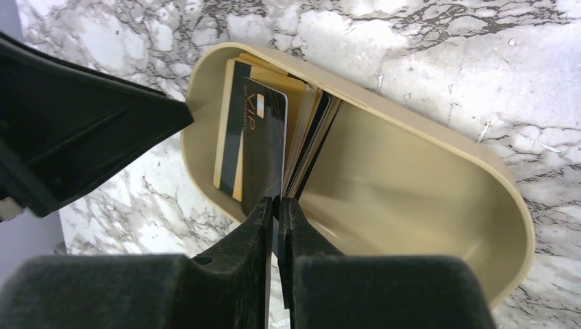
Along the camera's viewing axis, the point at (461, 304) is 3.0 cm out.
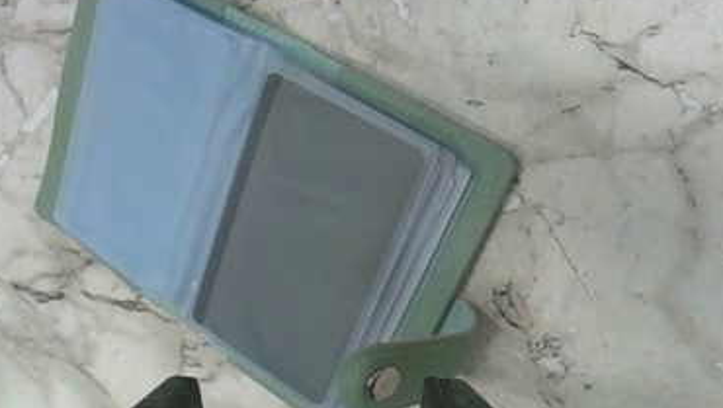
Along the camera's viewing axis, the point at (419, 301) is 24.1 cm out.
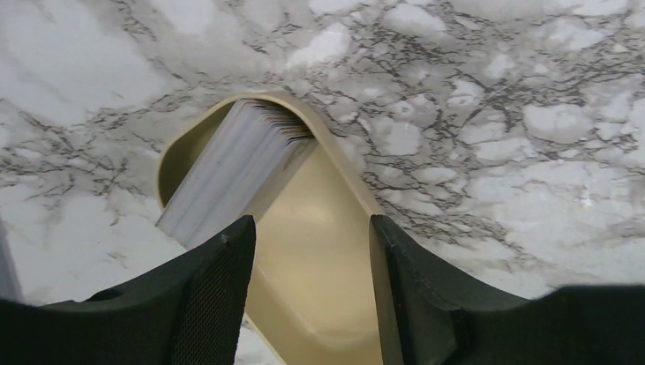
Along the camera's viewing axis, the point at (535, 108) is 21.9 cm out.
